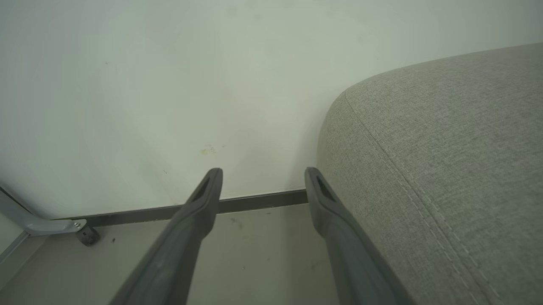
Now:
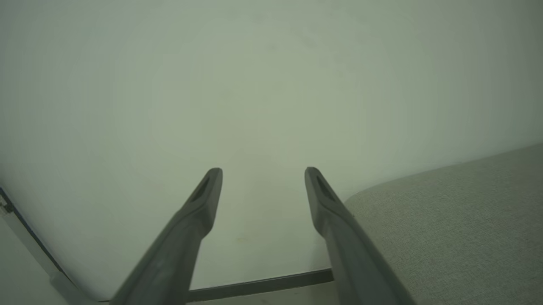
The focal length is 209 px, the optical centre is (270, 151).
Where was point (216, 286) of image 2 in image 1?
[181, 206]
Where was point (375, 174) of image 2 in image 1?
[385, 62]
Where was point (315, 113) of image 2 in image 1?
out of view
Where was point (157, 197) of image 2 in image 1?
[85, 90]
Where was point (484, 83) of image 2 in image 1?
out of view
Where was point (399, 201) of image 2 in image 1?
[426, 77]
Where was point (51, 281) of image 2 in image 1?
out of view
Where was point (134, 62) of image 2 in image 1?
out of view
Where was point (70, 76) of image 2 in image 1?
out of view
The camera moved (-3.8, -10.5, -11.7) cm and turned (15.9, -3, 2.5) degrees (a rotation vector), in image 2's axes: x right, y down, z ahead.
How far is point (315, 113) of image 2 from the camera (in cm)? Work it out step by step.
Match in image 1: out of view, so can't triangulate
Depth ≈ 41.5 cm
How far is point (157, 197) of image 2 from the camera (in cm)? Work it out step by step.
Match in image 1: (85, 90)
Lens distortion: too large to triangulate
Depth ≈ 51.7 cm
